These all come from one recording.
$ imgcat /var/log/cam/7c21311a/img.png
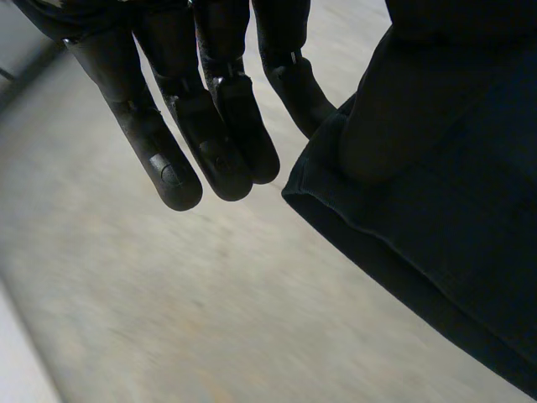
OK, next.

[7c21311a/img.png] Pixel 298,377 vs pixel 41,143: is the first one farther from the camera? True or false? false
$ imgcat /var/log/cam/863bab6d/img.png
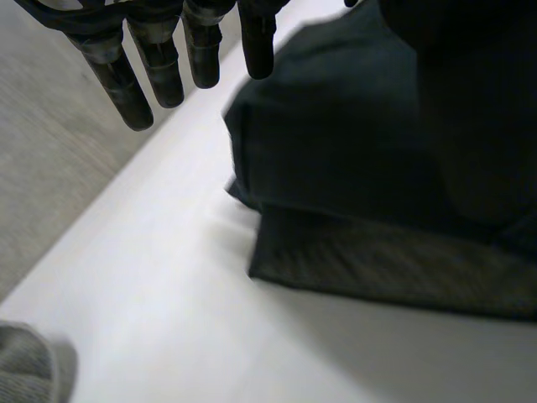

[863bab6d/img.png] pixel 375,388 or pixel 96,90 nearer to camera pixel 375,388
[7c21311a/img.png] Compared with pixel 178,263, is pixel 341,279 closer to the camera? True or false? true
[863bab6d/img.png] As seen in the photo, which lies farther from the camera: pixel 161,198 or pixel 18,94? pixel 18,94
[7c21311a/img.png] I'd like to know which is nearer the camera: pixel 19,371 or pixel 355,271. pixel 355,271
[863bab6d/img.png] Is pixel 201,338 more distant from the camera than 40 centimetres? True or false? false
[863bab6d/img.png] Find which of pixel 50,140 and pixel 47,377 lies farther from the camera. pixel 50,140
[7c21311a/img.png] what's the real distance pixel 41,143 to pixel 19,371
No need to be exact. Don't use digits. sixty-four centimetres
